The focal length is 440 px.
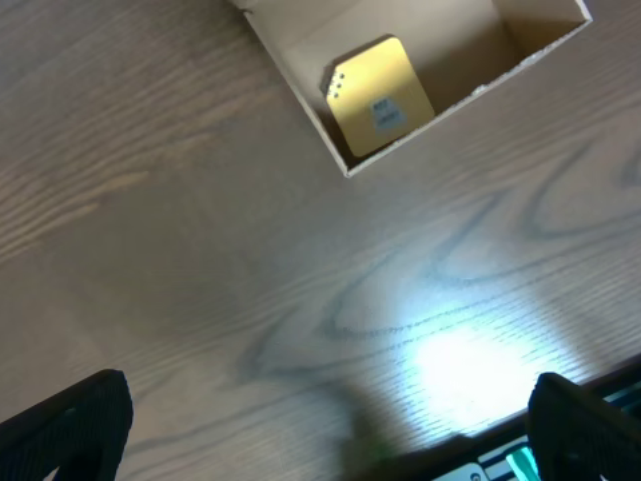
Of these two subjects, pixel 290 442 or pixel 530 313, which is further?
pixel 290 442

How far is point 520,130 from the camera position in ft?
1.261

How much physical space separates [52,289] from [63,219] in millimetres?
74

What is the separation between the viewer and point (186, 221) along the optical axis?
1.386 feet

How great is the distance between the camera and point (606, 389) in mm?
397

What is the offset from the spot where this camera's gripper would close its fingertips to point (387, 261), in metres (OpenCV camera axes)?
(0.063, -0.014, 0.314)

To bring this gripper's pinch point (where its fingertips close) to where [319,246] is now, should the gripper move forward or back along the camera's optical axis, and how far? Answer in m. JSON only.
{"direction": "forward", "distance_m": 0.319}

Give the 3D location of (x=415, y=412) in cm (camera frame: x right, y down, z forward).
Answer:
(9.4, 16.9, 42.4)

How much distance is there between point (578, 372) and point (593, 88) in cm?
25.9

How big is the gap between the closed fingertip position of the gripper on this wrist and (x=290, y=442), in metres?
0.387

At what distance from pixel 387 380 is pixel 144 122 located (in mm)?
342

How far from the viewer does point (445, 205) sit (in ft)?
1.307

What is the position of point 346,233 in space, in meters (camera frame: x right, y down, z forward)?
(0.025, -0.007, 0.410)

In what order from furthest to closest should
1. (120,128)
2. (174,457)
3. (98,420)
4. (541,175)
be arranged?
(174,457) > (120,128) > (541,175) > (98,420)

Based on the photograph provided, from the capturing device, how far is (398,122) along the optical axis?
1.258 feet

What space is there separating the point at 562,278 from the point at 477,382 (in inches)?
4.98

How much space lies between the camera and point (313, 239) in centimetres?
41.4

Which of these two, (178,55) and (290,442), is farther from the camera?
(290,442)

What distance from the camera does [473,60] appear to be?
0.381 metres

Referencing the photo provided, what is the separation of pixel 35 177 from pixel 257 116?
0.763ft

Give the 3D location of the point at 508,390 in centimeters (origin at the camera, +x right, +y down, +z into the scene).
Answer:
(18.0, 14.5, 41.3)

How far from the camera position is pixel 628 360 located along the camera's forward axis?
398mm

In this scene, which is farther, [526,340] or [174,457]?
[174,457]

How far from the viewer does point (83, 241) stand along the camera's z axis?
435 mm

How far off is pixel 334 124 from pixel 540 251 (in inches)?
8.74

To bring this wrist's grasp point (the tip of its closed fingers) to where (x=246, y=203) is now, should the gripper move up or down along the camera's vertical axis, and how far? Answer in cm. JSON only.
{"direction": "up", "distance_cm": 6.9}

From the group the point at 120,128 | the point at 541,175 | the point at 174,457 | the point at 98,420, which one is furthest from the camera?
the point at 174,457
